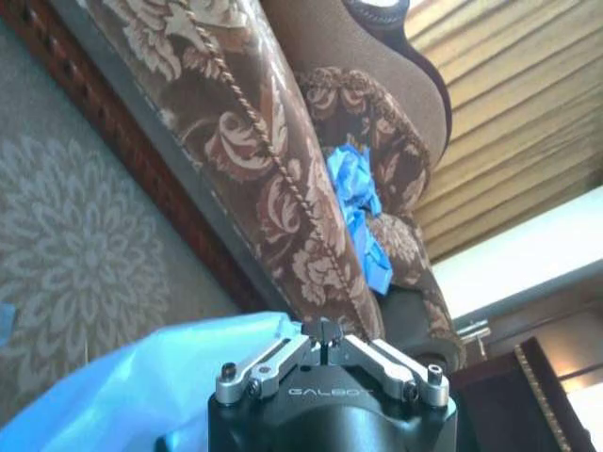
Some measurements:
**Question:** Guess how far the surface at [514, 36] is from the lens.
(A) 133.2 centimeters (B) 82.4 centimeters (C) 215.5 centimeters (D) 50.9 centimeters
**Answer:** C

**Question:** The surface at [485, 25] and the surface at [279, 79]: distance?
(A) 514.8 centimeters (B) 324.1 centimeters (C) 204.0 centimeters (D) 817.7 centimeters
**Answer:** C

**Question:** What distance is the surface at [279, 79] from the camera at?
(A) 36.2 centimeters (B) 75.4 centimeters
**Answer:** B

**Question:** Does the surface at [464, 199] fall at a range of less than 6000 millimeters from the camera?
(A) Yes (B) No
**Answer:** A

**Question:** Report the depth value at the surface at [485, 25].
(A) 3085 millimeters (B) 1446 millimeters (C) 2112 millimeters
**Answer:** C

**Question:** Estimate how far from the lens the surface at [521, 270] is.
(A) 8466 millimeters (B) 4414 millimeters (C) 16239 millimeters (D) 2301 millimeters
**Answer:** D

